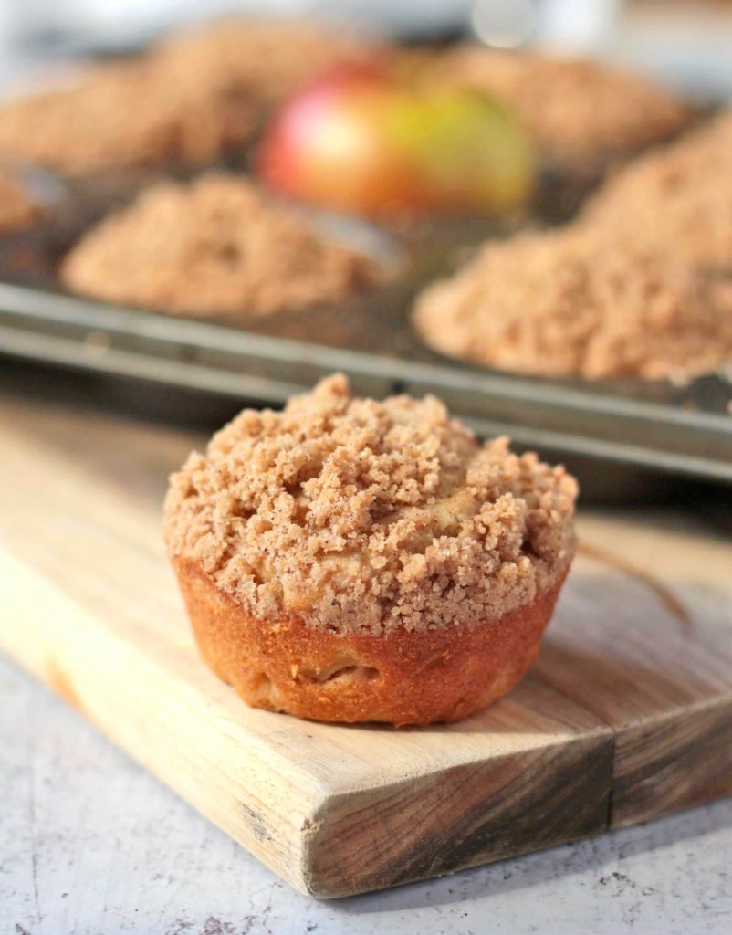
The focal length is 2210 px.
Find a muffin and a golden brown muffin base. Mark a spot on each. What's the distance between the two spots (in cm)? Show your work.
Muffin: pixel (367, 557), depth: about 37.8 cm
Golden brown muffin base: pixel (360, 660), depth: about 38.1 cm
Offset across the image: about 1.8 cm
Depth offset = 38.1 - 37.8 = 0.3 cm
Distance = sqrt(offset across the image^2 + depth offset^2) = sqrt(1.8^2 + 0.3^2) = 1.8 cm
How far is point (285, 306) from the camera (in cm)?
52.4
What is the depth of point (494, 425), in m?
0.475
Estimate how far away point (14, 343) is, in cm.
53.3
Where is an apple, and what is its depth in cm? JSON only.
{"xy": [396, 147], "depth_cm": 63.7}
